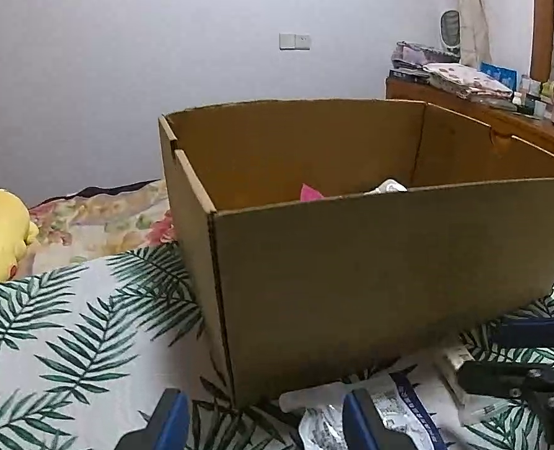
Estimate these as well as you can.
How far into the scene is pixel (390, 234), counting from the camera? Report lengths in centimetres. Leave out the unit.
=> 16.1
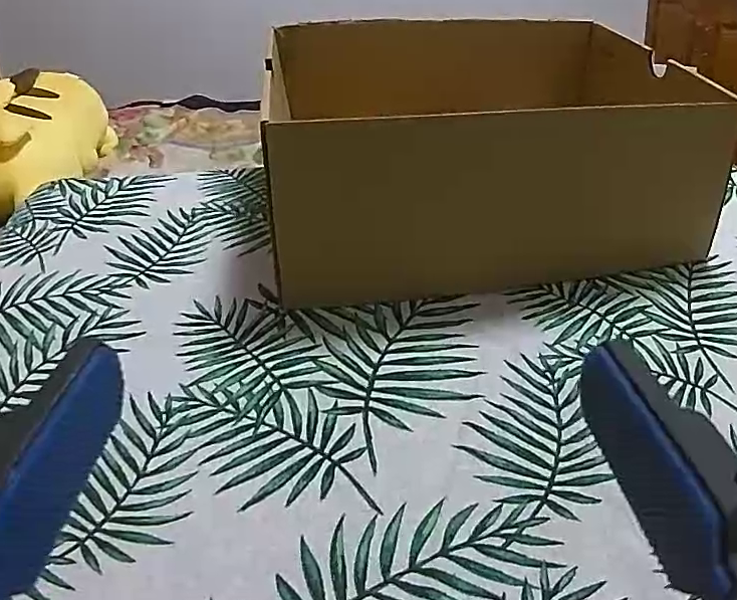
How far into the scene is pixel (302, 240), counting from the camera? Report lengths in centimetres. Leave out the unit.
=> 33.0
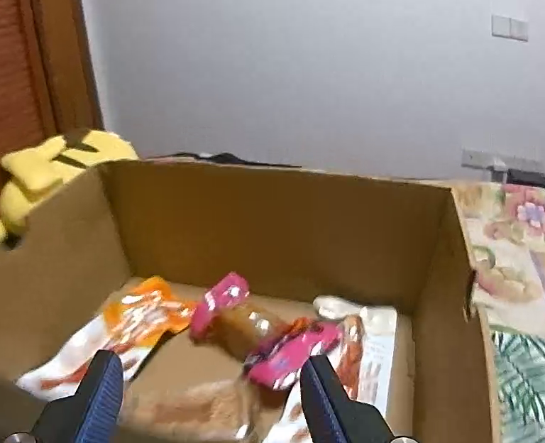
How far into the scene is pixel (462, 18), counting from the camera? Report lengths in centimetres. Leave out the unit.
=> 147.4
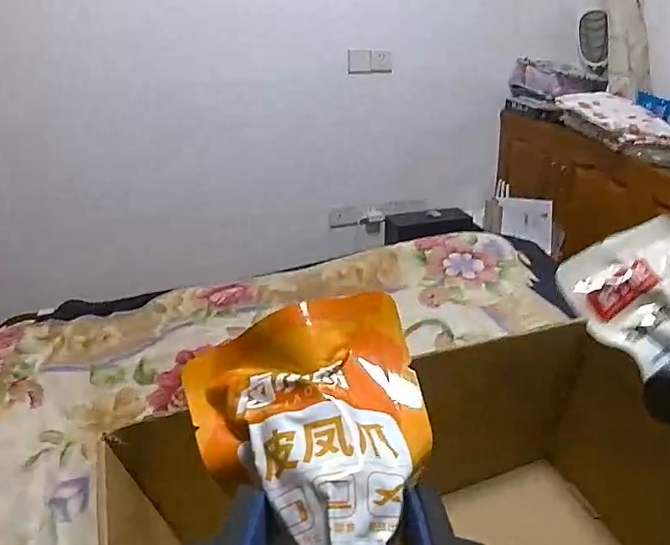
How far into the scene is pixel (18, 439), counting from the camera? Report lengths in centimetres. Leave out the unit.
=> 67.1
